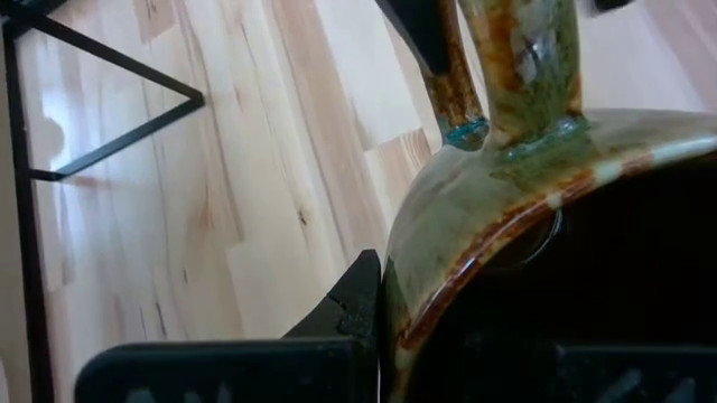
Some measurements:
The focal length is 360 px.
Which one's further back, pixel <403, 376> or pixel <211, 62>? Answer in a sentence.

That's pixel <211, 62>.

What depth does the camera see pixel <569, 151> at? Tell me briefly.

Roughly 70 mm.

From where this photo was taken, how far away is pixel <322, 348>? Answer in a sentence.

I'd say 35 mm.

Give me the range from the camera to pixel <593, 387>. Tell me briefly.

37 mm, roughly.

